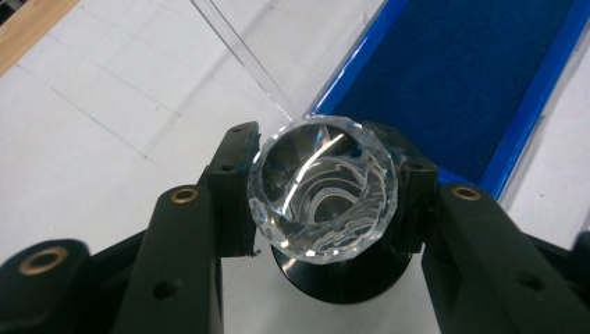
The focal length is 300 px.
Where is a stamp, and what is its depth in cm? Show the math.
Position in the image: (323, 188)
Endpoints: (249, 186), (398, 194)
Apparent size = √((398 − 249)² + (194 − 186)²) = 149 px
True size ≈ 4.1 cm
Depth = focal length × true size ÷ apparent size = 300 × 4.1 ÷ 149 = 8.3 cm
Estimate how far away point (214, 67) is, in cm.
18.2
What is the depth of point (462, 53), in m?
0.136
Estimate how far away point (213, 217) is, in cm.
7.1
